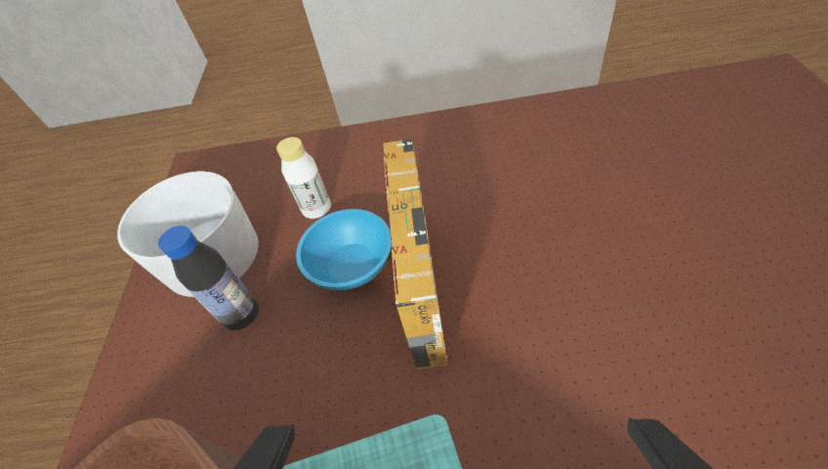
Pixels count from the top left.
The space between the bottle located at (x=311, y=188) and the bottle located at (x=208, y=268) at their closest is 0.131 m.
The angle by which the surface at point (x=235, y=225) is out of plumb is 3°.
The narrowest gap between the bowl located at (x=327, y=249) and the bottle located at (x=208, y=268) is 0.062 m.
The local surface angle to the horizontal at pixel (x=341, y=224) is 61°.
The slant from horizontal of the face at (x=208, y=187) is 87°.
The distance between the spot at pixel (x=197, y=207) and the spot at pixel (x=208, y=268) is 0.201 m.
